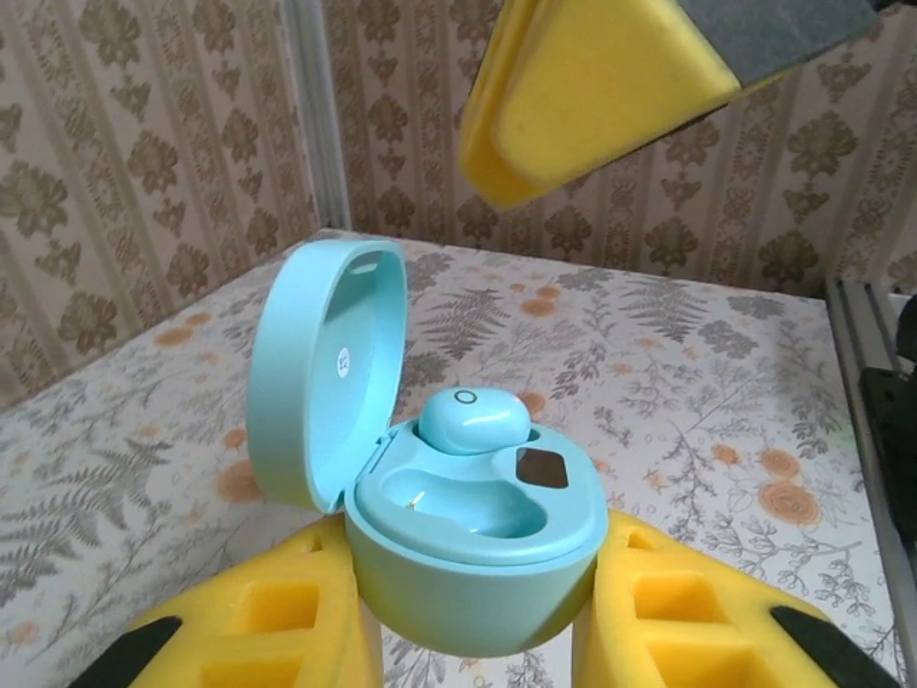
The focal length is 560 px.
Vertical direction in the photo, the light-blue charging case seen at (476,548) to the small blue earbud seen at (466,422): up.
depth from camera, the small blue earbud seen at (466,422) vs the light-blue charging case seen at (476,548): farther
